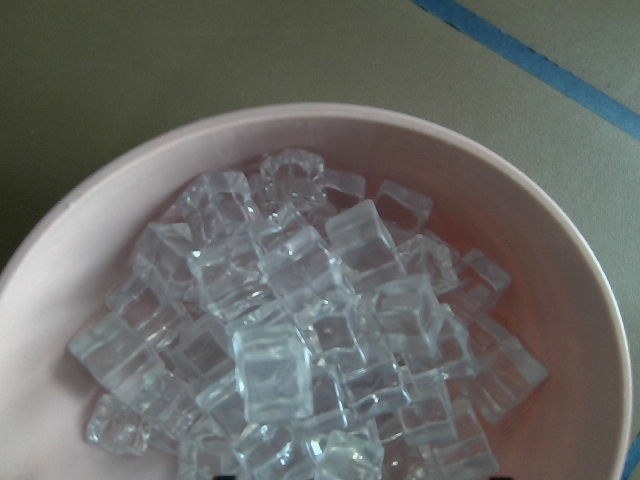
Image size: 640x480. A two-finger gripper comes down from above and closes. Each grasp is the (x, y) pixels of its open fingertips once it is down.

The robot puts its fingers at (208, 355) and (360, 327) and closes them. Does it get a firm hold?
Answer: Yes

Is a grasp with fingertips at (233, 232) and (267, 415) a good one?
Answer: Yes

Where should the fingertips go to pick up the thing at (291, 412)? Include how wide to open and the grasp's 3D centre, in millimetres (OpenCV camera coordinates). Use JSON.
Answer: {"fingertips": [[238, 207], [303, 443]], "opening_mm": 85, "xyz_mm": [-17, 31, 159]}

